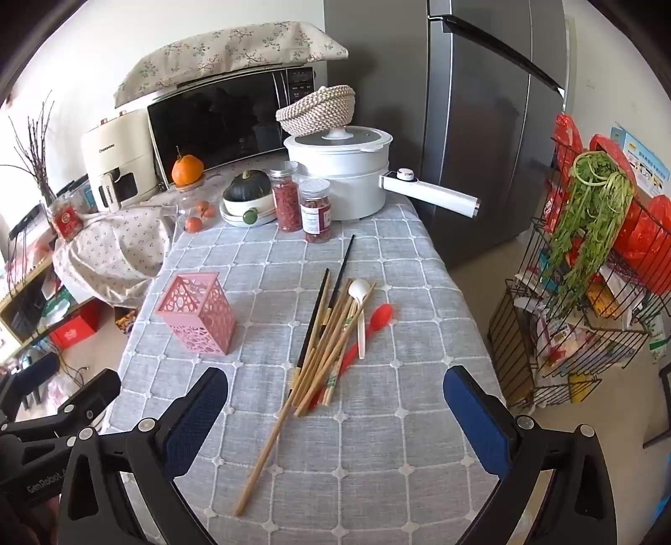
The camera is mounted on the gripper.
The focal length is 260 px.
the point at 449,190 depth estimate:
44.3 centimetres
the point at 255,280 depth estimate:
44.6 centimetres
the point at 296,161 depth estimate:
46.7 centimetres
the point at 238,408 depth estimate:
28.9 centimetres
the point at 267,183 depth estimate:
54.6 centimetres
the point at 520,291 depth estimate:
50.9 centimetres
